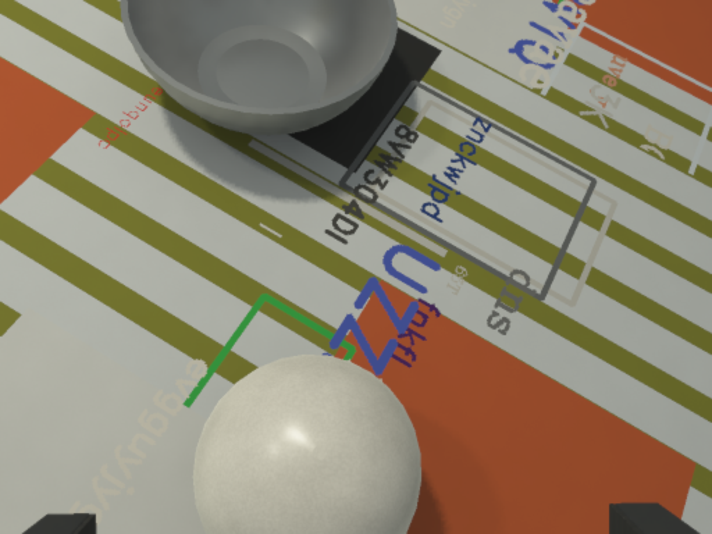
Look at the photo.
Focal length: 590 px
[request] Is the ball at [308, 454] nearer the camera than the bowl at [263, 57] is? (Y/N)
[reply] Y
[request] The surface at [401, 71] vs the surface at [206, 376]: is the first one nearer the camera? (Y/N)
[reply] N
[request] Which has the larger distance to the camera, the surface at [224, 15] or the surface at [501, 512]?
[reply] surface at [224, 15]
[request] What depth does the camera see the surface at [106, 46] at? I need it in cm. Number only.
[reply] 30.2
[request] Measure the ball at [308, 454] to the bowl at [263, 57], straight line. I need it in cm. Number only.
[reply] 22.1
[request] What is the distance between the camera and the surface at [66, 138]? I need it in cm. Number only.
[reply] 27.6
